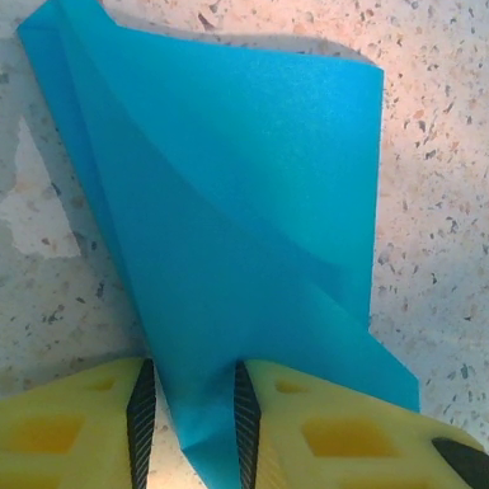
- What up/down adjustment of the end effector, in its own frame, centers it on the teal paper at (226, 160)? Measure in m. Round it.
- up: 0.04 m
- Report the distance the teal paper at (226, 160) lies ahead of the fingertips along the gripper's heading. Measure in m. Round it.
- 0.02 m
